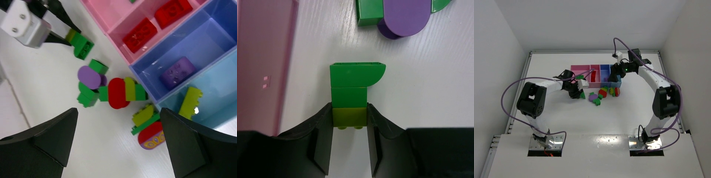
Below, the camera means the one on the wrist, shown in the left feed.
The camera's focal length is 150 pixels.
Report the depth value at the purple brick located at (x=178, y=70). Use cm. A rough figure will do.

The camera is 26 cm from the purple brick located at (x=178, y=70).

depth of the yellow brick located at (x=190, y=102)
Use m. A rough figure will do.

Depth: 0.24 m.

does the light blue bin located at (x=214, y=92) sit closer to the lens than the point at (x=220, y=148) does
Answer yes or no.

No.

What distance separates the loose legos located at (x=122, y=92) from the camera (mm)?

288 mm.

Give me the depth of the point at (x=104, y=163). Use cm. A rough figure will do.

Depth: 33 cm.

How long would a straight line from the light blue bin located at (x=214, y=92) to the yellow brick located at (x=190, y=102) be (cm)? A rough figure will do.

My estimate is 5 cm.

